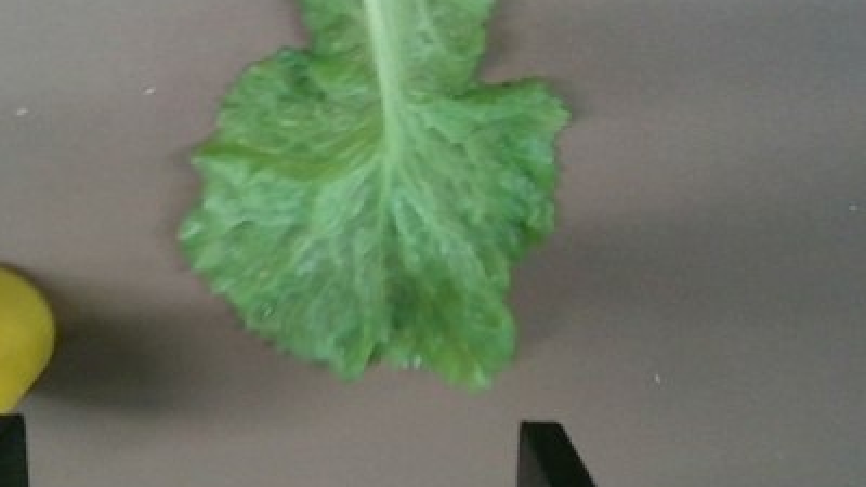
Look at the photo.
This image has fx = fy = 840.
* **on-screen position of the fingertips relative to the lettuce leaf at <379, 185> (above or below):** below
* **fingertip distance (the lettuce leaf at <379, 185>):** 11 cm
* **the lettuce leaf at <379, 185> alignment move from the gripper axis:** right: 3 cm, then up: 3 cm
